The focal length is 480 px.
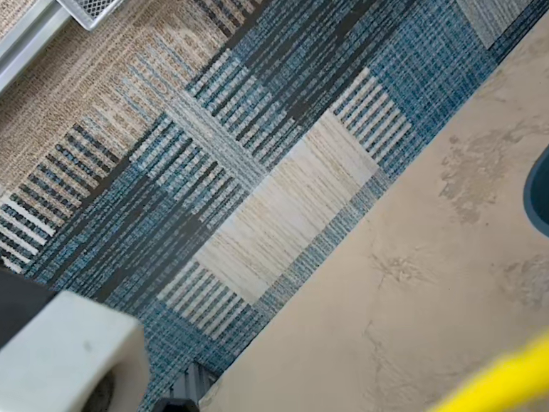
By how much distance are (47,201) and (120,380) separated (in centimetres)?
53.5

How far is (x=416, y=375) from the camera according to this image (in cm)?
38.2

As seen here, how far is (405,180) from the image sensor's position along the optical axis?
0.561 m

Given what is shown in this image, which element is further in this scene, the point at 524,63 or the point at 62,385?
the point at 524,63

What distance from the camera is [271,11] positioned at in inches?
22.29

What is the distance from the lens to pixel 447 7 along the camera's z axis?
0.604 metres

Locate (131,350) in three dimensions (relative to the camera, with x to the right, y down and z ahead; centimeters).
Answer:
(-3.0, 2.9, 10.5)

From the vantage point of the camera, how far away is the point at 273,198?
63.8 cm

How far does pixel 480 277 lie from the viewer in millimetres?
391

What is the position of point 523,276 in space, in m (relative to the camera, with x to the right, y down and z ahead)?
(0.195, 0.051, 0.360)

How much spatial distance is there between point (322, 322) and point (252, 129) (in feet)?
0.780

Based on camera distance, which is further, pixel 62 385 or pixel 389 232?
pixel 389 232

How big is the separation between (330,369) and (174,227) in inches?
10.62

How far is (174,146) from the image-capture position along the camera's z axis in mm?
594

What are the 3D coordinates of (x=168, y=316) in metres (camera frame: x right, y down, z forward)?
(-0.139, 0.139, 0.661)

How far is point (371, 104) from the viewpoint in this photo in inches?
24.56

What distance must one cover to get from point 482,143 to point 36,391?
49.4 cm

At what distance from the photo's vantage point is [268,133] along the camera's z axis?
0.610 metres

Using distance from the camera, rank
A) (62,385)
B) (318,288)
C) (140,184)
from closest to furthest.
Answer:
(62,385) → (318,288) → (140,184)

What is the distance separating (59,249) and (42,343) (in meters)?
0.550

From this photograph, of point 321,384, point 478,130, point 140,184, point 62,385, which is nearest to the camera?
point 62,385

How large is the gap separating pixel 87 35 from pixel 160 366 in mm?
408

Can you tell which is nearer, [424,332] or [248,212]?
[424,332]
